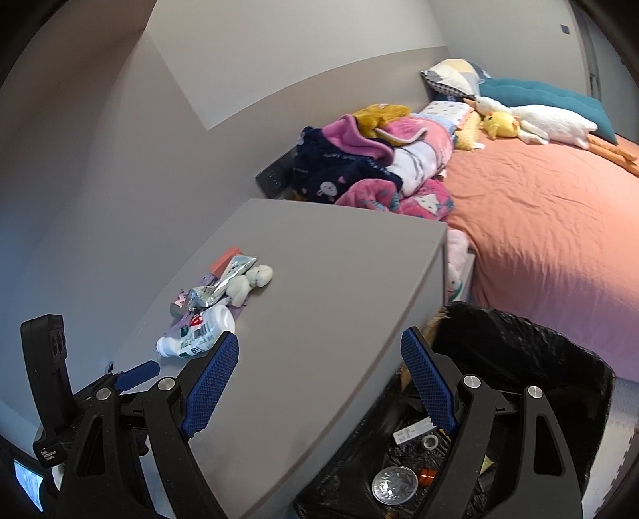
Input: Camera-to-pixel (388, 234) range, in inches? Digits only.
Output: 12.8
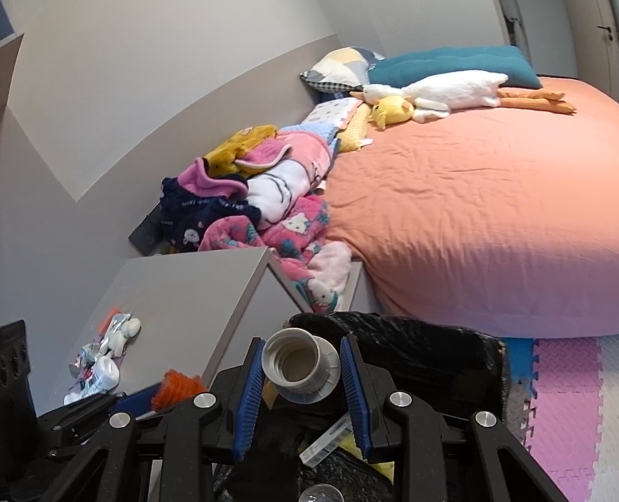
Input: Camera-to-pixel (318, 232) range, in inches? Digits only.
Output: 31.8
